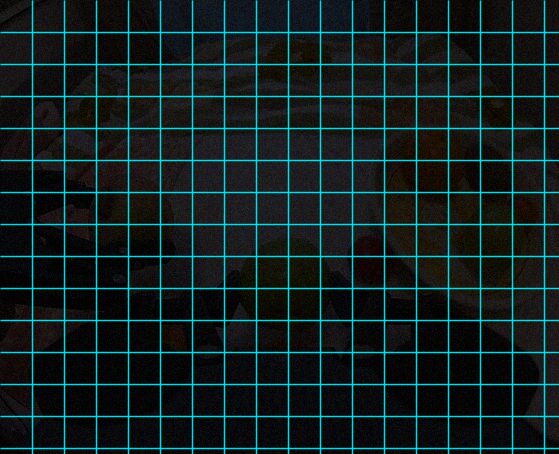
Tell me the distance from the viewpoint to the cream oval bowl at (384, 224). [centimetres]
17.7 cm
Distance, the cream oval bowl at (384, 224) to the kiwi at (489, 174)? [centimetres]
13.5 cm
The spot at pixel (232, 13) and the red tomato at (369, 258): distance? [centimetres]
146.2 cm
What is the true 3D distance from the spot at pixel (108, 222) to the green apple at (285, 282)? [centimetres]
12.6 cm
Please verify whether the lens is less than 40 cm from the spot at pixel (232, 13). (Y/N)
N
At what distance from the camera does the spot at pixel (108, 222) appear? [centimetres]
14.7 cm
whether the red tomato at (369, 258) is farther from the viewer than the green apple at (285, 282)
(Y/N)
Y
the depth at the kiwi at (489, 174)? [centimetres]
19.1 cm
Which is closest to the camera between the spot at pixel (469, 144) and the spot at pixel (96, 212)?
the spot at pixel (96, 212)
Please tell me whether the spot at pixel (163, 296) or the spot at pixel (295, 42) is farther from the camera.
the spot at pixel (295, 42)
